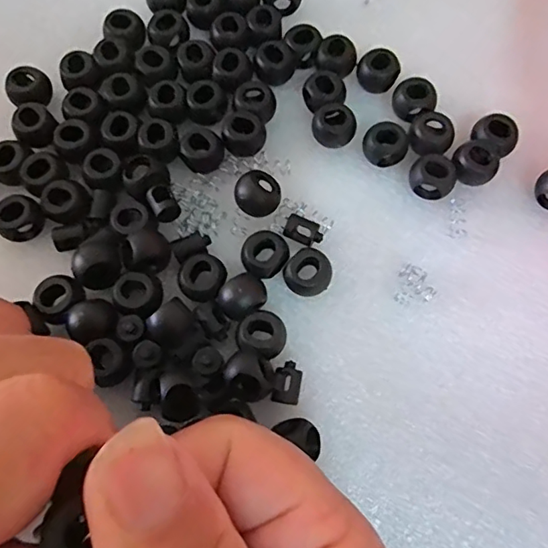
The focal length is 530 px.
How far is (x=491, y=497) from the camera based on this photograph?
0.181 m

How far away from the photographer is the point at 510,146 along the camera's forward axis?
0.695 feet

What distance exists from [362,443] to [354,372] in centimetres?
2.5

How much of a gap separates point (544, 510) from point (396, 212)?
11.9 centimetres

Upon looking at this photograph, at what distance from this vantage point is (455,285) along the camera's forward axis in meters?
0.204

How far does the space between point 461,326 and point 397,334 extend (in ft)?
0.081

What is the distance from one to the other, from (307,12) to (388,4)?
0.125ft

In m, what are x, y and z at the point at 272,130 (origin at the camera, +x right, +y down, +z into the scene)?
(0.000, -0.060, 0.220)

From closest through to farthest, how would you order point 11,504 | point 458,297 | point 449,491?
point 11,504 < point 449,491 < point 458,297

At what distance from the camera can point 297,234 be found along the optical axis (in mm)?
204

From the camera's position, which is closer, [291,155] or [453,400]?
[453,400]

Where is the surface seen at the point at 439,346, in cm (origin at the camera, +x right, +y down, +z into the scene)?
(6.2, 2.7, 19.7)

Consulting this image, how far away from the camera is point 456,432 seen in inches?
7.34

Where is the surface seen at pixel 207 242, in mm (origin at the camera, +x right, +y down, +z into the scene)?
(-26, -12, 204)

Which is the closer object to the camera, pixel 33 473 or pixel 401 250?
pixel 33 473

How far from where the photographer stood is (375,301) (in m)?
0.203

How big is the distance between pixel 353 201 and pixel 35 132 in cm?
13.1

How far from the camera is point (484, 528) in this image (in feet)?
0.584

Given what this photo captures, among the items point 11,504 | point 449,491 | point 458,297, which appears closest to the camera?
point 11,504

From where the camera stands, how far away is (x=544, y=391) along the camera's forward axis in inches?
7.54

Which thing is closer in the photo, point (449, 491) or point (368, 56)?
point (449, 491)

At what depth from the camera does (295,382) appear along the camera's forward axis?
187 mm

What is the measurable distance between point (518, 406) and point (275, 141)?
138 mm
